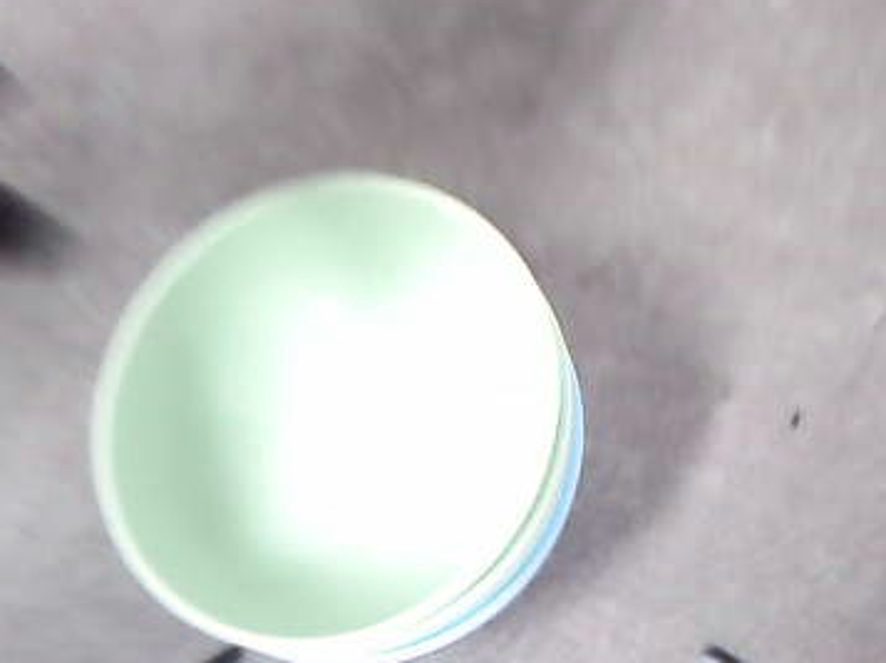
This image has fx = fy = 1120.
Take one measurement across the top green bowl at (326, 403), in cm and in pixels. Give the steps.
True size ≈ 13.2 cm
Edge pixels: (272, 190), (381, 626)
Size in pixels = √((381 - 272)² + (626 - 190)²) = 449 px
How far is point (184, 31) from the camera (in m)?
0.475
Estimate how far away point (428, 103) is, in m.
0.436
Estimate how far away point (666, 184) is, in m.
0.401
